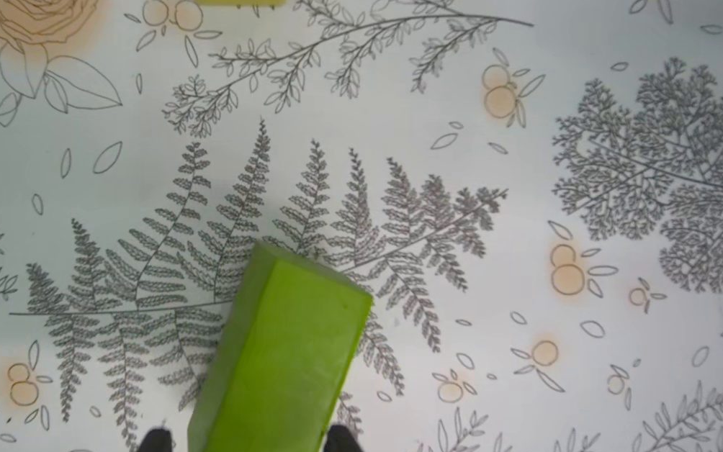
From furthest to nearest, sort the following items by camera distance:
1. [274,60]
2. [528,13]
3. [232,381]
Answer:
[528,13]
[274,60]
[232,381]

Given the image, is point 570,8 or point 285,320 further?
point 570,8

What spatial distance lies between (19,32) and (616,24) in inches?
7.65

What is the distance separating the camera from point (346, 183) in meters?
0.162

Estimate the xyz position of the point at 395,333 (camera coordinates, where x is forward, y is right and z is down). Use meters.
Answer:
(0.172, 0.009, 0.032)

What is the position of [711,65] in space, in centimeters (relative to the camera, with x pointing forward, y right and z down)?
(19.0, 11.1, -5.2)

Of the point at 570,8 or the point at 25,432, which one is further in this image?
the point at 570,8

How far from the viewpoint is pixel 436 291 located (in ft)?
0.572

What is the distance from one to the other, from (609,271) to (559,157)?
1.57 inches

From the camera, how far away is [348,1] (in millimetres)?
155

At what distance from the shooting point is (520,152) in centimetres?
17.6

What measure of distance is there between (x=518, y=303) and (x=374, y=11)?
10.2 centimetres

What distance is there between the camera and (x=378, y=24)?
0.520ft

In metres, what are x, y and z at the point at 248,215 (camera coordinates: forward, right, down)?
(0.155, -0.037, -0.003)

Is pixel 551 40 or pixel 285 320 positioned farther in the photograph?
pixel 551 40

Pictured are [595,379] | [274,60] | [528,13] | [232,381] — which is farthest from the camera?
[595,379]

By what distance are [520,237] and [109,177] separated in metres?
0.136

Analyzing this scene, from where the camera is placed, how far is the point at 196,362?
15.6 centimetres

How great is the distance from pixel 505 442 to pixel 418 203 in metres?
0.081

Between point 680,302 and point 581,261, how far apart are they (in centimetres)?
3.7

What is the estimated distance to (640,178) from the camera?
0.188 m

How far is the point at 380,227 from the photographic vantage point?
6.57 inches

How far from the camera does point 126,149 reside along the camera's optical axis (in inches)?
5.56
